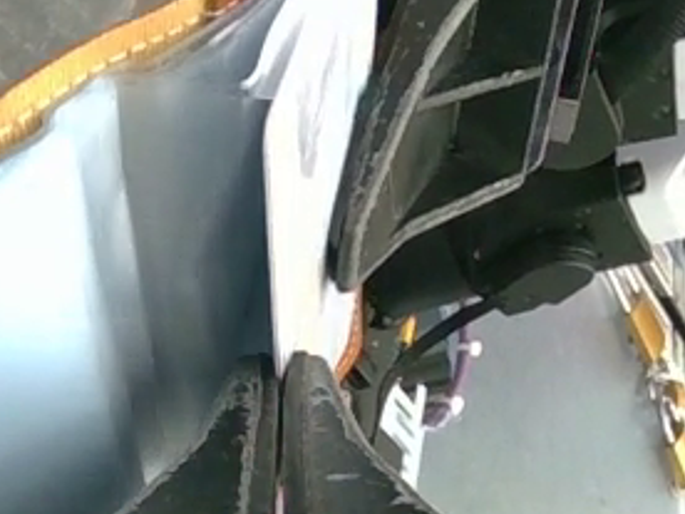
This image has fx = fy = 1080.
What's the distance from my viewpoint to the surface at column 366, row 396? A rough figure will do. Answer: around 19 inches
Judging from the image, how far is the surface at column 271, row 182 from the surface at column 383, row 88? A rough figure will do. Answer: around 2 inches
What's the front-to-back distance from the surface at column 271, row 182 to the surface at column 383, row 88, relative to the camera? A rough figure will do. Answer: around 2 inches
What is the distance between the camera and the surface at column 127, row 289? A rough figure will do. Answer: around 5 inches
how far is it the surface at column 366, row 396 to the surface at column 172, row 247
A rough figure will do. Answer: around 15 inches
